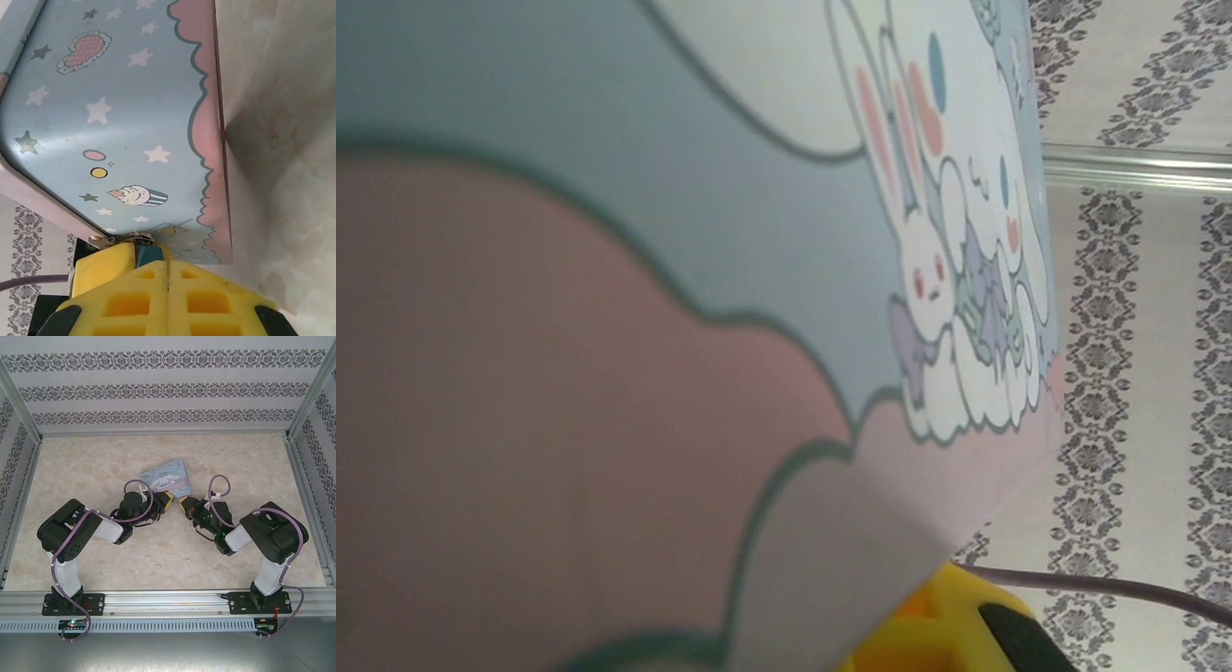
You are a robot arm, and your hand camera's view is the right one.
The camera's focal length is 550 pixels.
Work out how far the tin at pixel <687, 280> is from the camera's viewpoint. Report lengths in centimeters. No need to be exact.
roughly 4 cm

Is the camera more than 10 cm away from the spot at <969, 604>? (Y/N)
N

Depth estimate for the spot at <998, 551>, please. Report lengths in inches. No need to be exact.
roughly 24 in

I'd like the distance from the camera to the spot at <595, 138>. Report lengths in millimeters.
roughly 40 mm

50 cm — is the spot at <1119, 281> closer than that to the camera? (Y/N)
N

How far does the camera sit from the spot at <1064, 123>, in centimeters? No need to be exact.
roughly 64 cm

